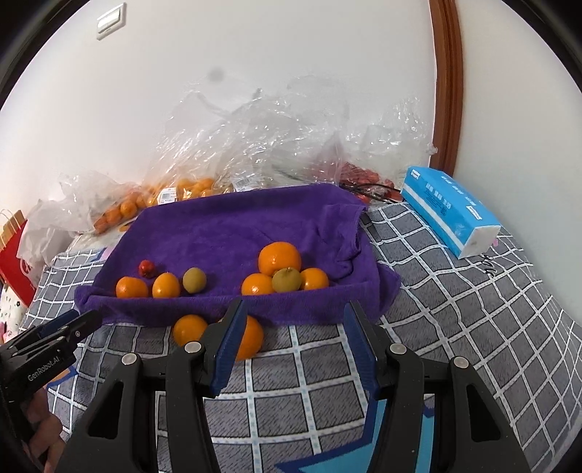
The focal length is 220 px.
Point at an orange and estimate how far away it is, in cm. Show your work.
Location: (279, 255)
Edge pixels: (258, 262), (299, 254)
Span in pixels = √((299 − 258)² + (262 − 254)²) = 42 px
True span ≈ 4.1 cm
Depth = focal length × true span / span in pixels = 220 × 4.1 / 42 = 21.5 cm
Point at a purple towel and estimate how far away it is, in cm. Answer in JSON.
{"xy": [219, 234], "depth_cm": 30.7}
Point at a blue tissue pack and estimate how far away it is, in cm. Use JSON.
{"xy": [455, 215], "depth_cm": 22.8}
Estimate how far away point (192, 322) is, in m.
0.169
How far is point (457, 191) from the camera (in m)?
0.251
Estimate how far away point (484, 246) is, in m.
0.229
